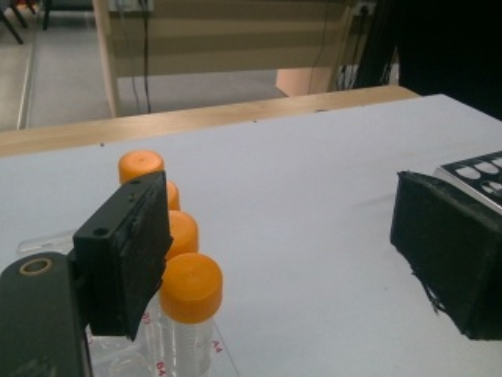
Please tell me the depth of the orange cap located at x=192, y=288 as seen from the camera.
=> About 10.6 centimeters
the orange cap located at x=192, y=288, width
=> About 1.9 centimeters
